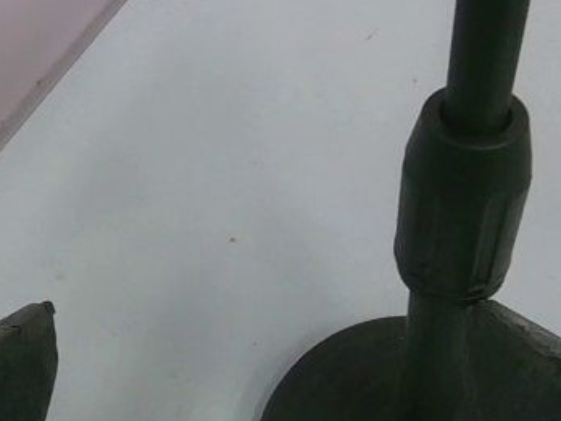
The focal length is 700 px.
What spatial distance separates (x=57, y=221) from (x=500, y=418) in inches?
9.83

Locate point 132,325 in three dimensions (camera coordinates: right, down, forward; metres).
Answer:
(-0.061, 0.047, 0.283)

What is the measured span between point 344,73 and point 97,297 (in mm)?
186

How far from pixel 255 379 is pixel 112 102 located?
196mm

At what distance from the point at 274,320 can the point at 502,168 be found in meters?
0.169

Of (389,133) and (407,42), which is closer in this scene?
(389,133)

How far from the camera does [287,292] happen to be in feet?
0.946

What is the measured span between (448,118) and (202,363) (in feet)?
0.568

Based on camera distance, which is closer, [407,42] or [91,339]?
[91,339]

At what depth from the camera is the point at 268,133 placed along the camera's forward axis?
0.358m

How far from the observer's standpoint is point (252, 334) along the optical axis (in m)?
0.275

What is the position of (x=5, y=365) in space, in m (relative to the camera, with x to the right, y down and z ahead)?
(-0.048, 0.027, 0.120)

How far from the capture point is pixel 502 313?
5.39 inches

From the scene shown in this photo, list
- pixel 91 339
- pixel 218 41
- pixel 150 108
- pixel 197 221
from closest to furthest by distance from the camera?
pixel 91 339
pixel 197 221
pixel 150 108
pixel 218 41

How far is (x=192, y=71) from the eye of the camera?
0.401 meters

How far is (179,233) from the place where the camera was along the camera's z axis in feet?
1.037

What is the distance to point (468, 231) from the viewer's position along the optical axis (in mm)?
132

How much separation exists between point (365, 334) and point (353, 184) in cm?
9.5

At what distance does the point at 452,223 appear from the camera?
0.434 feet

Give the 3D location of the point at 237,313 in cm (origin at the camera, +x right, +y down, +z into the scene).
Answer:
(-1.8, 4.2, 28.3)

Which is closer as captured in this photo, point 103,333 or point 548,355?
point 548,355

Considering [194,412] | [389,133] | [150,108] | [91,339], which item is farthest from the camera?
[150,108]

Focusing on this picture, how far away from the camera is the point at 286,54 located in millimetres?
405
